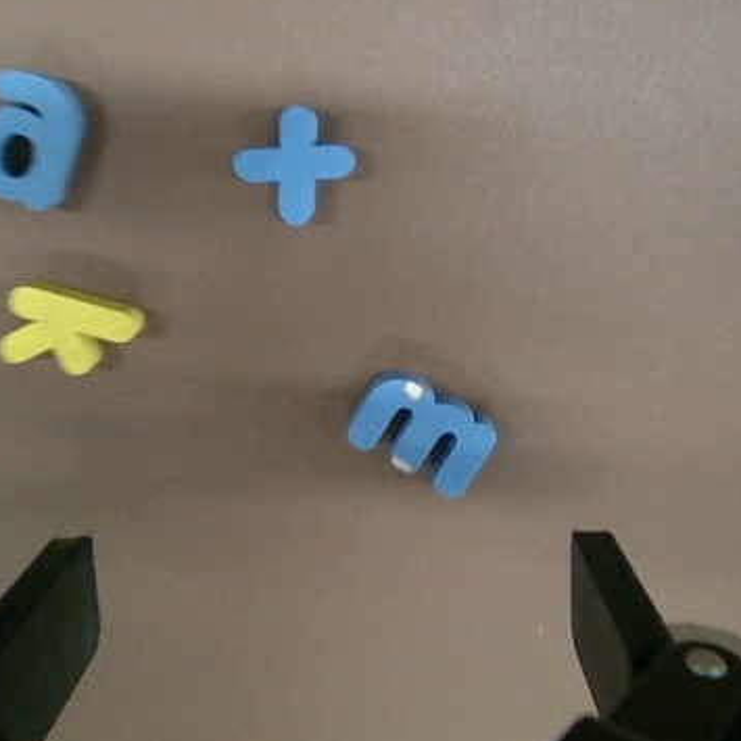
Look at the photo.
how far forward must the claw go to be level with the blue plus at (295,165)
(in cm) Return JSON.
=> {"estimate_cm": 5.0}
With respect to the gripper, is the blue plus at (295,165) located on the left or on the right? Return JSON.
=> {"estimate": "left"}
